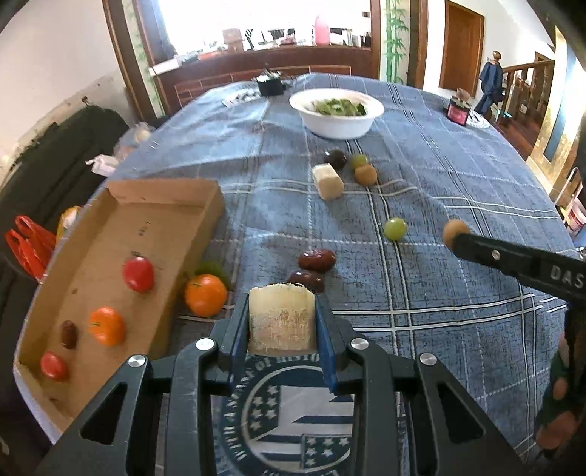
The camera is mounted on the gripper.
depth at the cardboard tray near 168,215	25.3 centimeters
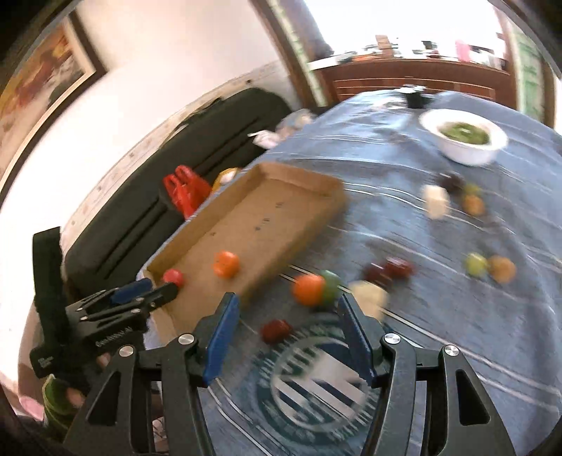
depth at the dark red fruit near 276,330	19.3 centimeters
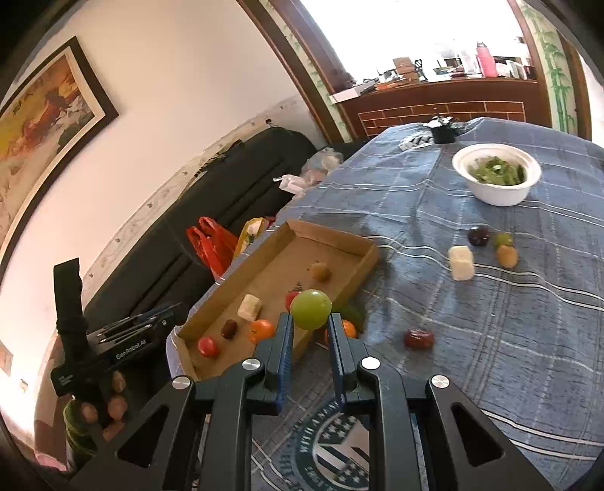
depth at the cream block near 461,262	21.1 centimeters
